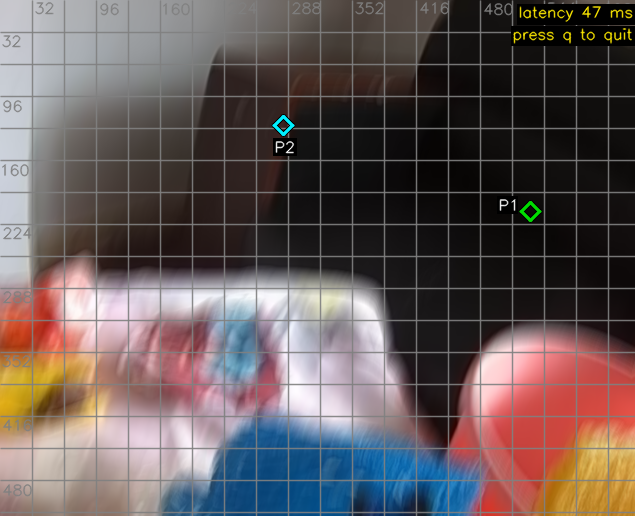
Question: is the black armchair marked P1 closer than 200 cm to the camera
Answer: Yes.

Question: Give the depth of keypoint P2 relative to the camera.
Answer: Roughly 77.7 cm from the viewpoint.

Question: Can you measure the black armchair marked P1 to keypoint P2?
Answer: Just about 51.1 cm.

